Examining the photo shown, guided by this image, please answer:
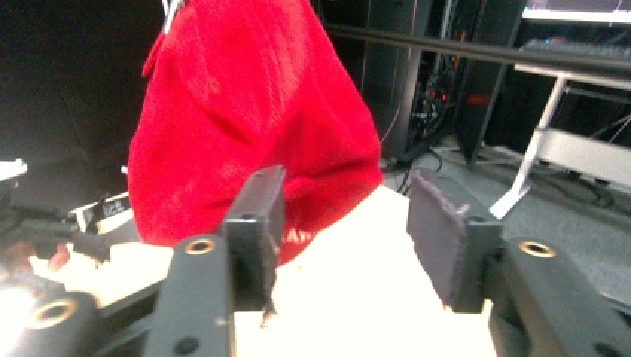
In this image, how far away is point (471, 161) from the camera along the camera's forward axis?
179.8 cm

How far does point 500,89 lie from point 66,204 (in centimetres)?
189.4

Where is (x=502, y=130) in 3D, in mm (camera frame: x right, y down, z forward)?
(1151, -295, 1977)

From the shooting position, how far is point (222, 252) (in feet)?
0.21

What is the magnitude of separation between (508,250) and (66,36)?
4.488 feet

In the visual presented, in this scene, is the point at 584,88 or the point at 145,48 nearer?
the point at 145,48

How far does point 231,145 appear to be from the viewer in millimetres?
149

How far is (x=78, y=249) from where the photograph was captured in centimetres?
32.7

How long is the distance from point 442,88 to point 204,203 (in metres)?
2.08

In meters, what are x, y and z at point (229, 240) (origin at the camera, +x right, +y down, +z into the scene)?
(-0.018, 0.013, 0.069)

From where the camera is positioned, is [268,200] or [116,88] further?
[116,88]

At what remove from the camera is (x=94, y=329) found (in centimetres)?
5.2

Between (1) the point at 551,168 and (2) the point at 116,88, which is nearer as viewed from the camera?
(2) the point at 116,88

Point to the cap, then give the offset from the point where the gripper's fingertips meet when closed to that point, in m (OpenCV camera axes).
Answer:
[246, 118], offset (-0.040, -0.034, 0.034)

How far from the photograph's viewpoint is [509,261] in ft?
0.21

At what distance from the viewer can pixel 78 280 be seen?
0.46 meters

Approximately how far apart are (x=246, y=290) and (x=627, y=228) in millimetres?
2045

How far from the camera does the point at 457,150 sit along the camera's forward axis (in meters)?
2.09
